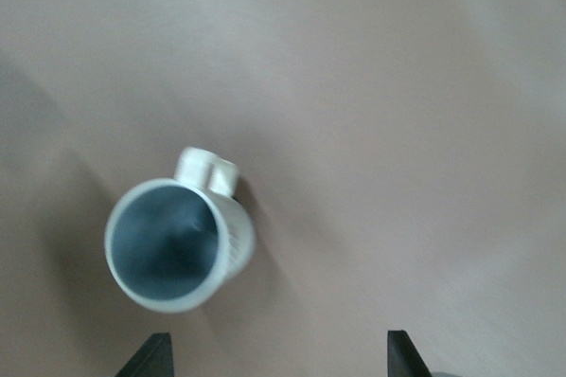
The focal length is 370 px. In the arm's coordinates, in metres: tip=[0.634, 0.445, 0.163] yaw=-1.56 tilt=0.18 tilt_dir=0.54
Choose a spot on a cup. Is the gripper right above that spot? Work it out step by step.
Cup: at (179, 243)
Where the gripper would land: (308, 279)
Gap right in the image ≈ -0.107 m
Gap up in the image ≈ 0.032 m
Image right, in the arm's axes = (cos(yaw), sin(yaw)) = (cos(-1.56), sin(-1.56)) = (0.011, -1.000)
Image up, in the arm's axes = (-sin(yaw), cos(yaw)) = (1.000, 0.011)
Move = gap right × image right + gap up × image up = -0.107 × (0.011, -1.000) + 0.032 × (1.000, 0.011) = (0.031, 0.107) m
Target = tip + move = (0.634, 0.445) + (0.031, 0.107) = (0.665, 0.552) m
Distance to move = √(0.031² + 0.107²) = 0.111 m
Lined up (within 0.02 m)? 0.111 ≥ 0.02, so no
